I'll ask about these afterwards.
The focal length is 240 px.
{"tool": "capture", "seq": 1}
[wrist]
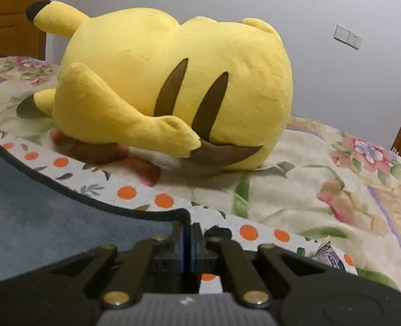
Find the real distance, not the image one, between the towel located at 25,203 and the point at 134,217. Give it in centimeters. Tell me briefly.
Best guess: 11.2 cm.
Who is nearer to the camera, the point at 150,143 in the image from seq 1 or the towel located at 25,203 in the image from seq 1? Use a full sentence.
The towel located at 25,203 in the image from seq 1 is closest.
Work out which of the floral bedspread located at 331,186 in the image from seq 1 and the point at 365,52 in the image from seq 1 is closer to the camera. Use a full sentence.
It looks like the floral bedspread located at 331,186 in the image from seq 1 is nearer.
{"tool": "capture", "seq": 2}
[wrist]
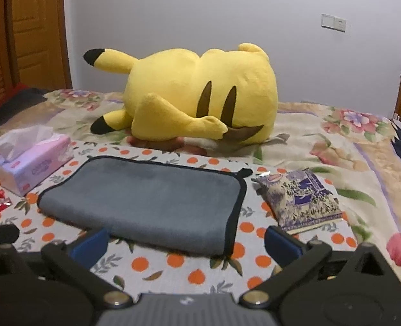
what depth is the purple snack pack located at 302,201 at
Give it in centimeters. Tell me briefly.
Its depth is about 32.7 cm.
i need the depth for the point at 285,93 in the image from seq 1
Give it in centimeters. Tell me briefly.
It's about 29.2 cm away.
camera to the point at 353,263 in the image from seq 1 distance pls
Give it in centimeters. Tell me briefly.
Depth: 24.1 cm.
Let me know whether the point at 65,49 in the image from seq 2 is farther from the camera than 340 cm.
Nope.
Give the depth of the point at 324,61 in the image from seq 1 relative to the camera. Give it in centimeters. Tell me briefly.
About 114.2 cm.
